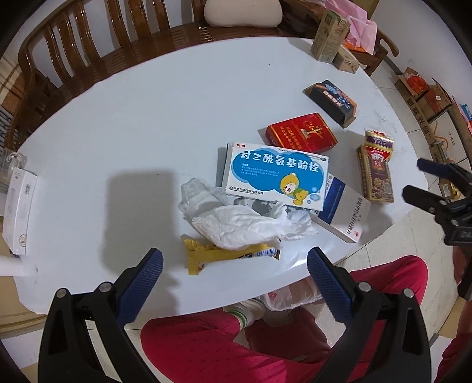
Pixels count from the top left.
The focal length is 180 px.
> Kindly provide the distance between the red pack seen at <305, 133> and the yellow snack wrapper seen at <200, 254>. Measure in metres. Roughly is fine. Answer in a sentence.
The distance separating the red pack seen at <305, 133> and the yellow snack wrapper seen at <200, 254> is roughly 0.19 metres.
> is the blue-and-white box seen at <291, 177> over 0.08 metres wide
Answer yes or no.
no
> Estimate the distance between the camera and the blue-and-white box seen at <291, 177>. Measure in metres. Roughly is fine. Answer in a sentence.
Looking through the camera, the blue-and-white box seen at <291, 177> is about 0.18 metres away.
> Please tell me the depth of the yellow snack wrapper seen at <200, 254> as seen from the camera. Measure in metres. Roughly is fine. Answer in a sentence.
Measured from the camera, the yellow snack wrapper seen at <200, 254> is 0.17 metres away.
